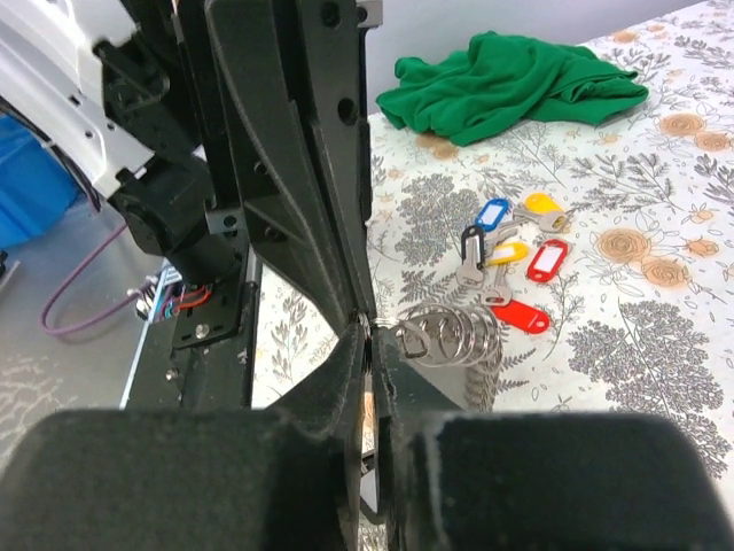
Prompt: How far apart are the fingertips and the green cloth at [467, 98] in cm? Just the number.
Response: 44.9

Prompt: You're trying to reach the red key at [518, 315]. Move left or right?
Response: right

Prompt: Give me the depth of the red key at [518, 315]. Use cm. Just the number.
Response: 35.5

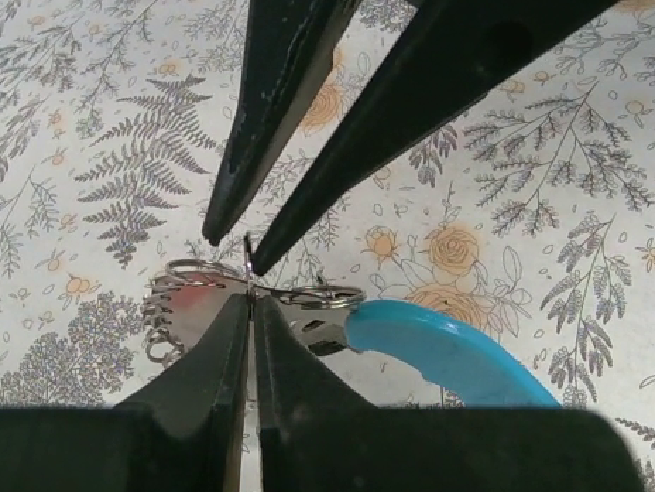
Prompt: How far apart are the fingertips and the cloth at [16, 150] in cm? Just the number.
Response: 33.9

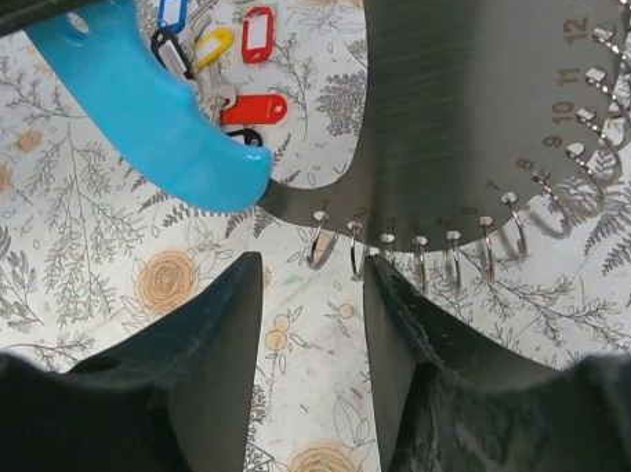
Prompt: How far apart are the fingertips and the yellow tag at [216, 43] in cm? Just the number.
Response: 28.4

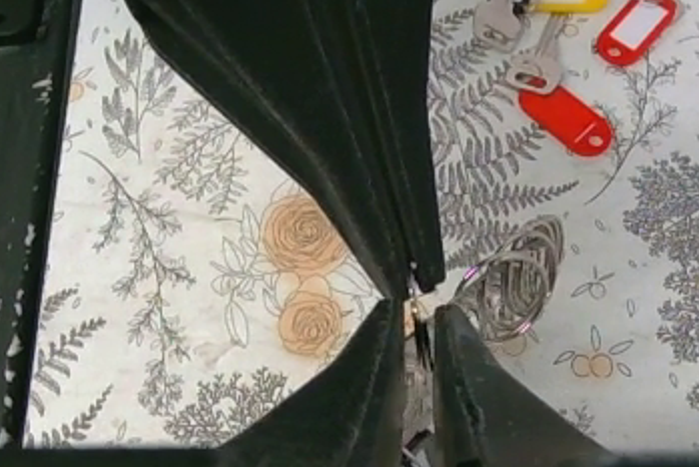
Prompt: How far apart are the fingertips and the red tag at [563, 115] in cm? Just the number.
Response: 22.7

